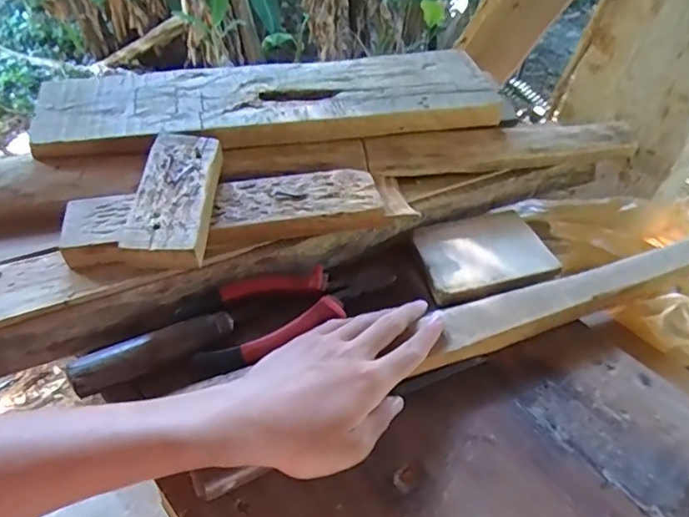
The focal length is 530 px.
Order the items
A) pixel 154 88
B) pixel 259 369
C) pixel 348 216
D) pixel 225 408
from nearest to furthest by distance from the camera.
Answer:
pixel 225 408, pixel 259 369, pixel 348 216, pixel 154 88

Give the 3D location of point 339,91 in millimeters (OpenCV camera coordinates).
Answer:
(-5, -170, 537)

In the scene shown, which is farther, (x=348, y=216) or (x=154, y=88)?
(x=154, y=88)

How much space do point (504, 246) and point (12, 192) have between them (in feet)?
1.482

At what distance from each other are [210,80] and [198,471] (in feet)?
1.257

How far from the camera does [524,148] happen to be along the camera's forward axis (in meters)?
0.540

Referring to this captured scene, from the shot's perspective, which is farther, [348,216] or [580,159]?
[580,159]

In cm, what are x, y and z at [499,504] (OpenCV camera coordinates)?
(10.4, 16.5, 36.3)

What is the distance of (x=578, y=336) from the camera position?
1.545 feet

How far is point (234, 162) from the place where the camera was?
0.494 m

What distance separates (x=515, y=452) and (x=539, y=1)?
634 millimetres

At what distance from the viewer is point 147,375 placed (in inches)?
15.69

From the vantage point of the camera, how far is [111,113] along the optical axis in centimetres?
50.4

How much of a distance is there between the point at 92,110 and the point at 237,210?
0.190 m

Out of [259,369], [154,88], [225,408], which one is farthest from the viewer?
[154,88]

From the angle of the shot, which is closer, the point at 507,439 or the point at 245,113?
the point at 507,439

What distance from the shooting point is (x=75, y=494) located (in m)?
0.318

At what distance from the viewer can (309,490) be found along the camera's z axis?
36.3cm

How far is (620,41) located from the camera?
0.574 metres

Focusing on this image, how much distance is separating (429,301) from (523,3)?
495 mm

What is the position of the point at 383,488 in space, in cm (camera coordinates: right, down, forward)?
(2.6, 15.7, 36.8)

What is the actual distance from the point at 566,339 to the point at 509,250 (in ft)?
0.311

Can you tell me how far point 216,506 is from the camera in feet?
1.158
